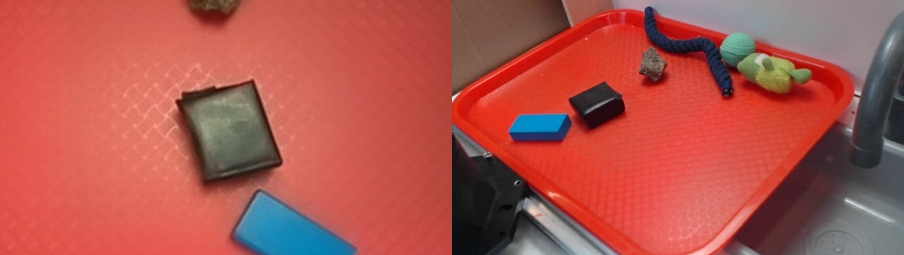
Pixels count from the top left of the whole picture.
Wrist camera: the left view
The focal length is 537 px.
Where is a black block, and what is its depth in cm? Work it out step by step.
Pixel: (229, 130)
Endpoints: (215, 87), (243, 172)
Size in pixels = sqrt((243 - 215)**2 + (172 - 87)**2) = 89 px
True size ~ 4.7 cm
Distance from the camera = focal length * true size / size in pixels = 537 * 4.7 / 89 = 28.4 cm
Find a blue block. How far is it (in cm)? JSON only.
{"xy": [292, 239], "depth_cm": 28.2}
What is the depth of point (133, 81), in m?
0.296
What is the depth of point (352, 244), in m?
0.289
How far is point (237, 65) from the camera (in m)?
0.297
